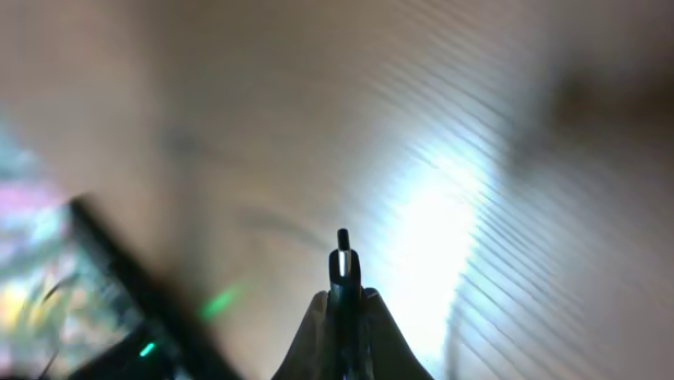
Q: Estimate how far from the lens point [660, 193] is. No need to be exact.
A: About 0.10 m from the camera.
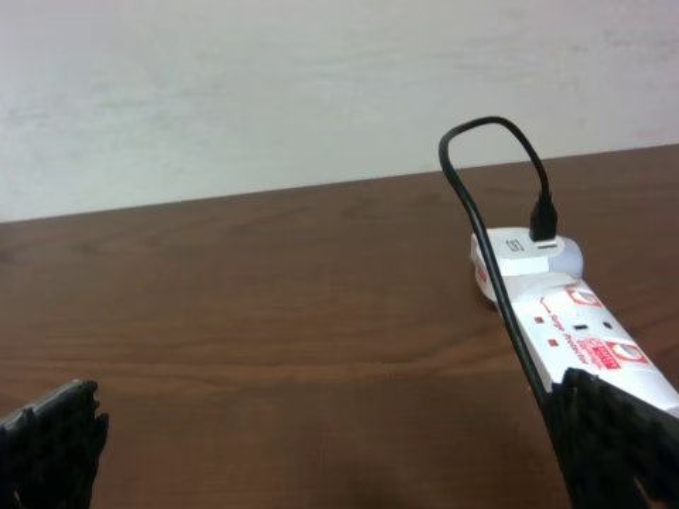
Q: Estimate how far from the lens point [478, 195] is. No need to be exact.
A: About 0.54 m from the camera.
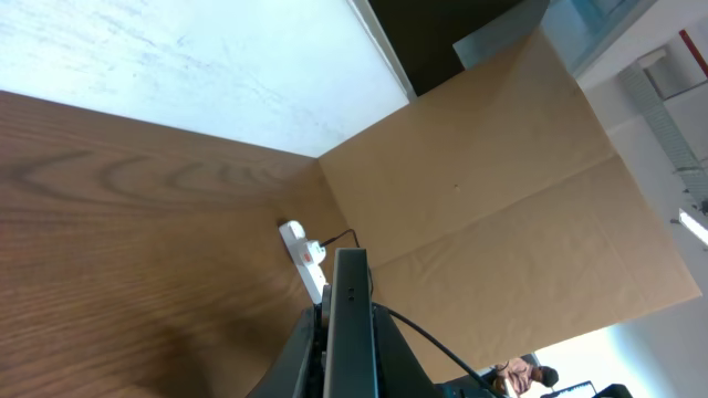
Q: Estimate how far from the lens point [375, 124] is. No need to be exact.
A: About 1.17 m from the camera.
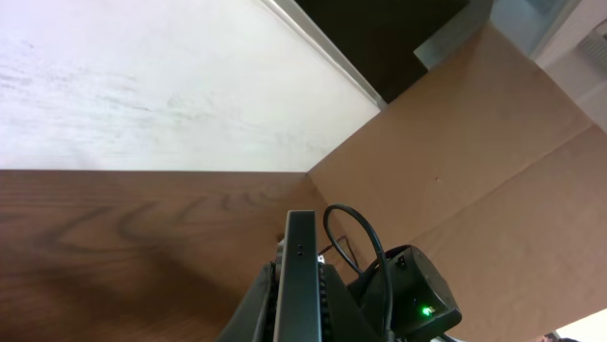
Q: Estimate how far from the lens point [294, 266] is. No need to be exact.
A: About 0.08 m from the camera.
